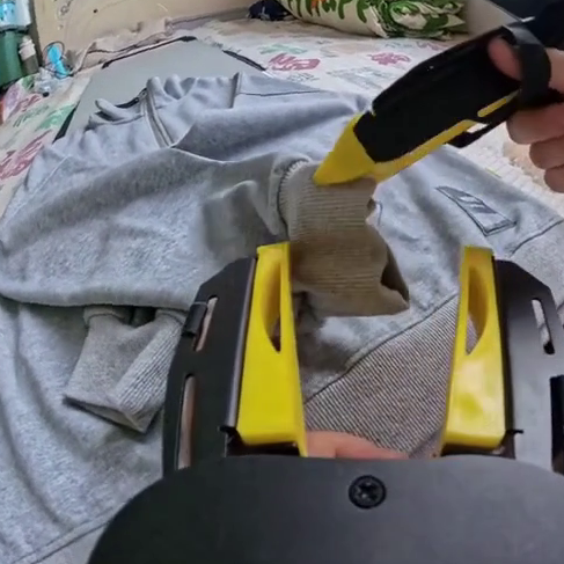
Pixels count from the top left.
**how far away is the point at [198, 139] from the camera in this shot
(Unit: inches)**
Roughly 15.8 in.

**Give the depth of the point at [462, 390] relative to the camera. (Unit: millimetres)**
The camera is 65 mm from the point at [462, 390].

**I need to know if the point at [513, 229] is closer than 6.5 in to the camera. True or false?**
false

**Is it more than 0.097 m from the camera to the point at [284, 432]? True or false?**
false

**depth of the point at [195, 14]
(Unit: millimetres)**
1845 mm or so.

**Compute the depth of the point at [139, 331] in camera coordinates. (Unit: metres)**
Around 0.276 m.

